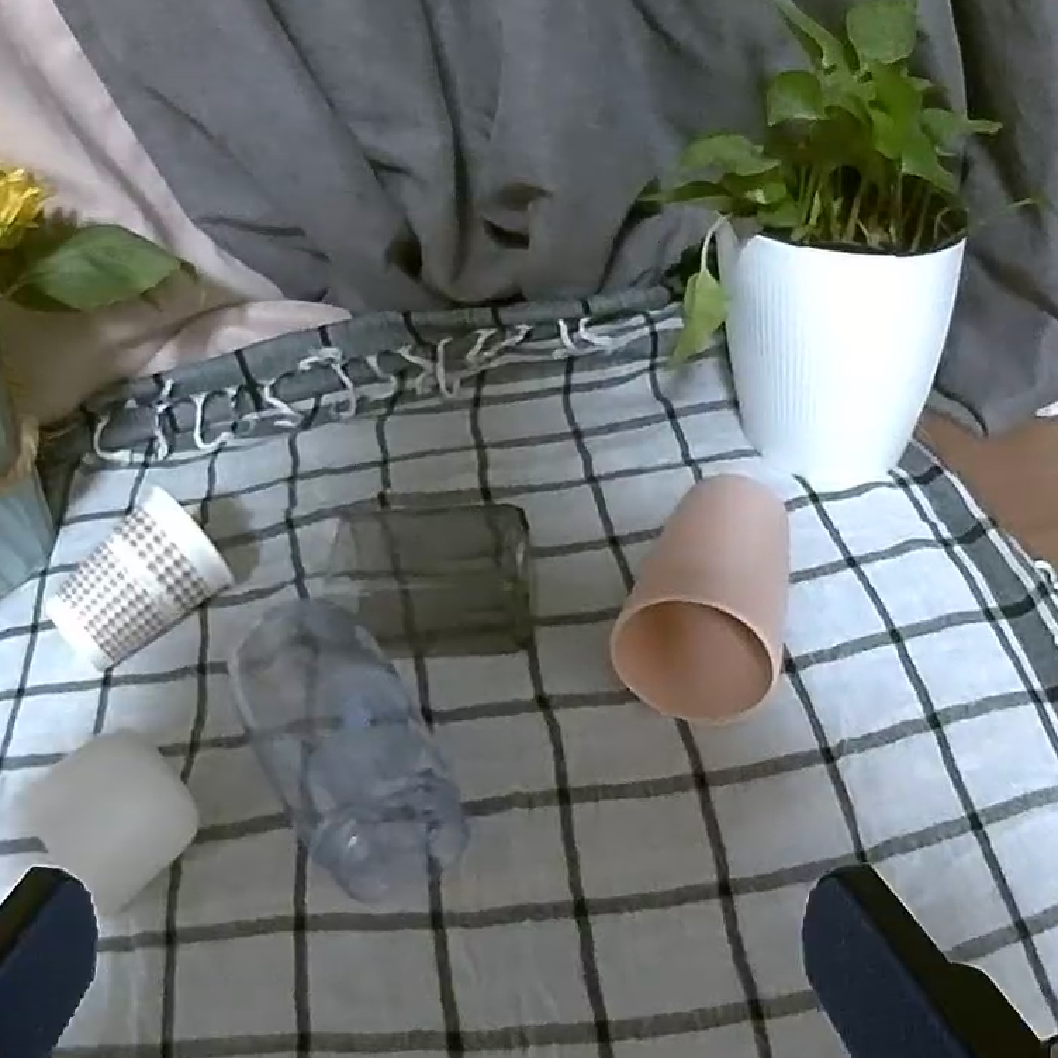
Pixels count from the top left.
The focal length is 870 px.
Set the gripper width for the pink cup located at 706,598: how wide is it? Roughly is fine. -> About 0.07 m.
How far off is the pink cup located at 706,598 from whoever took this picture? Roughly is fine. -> About 0.34 m.
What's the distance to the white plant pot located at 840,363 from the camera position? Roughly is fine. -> About 0.40 m.
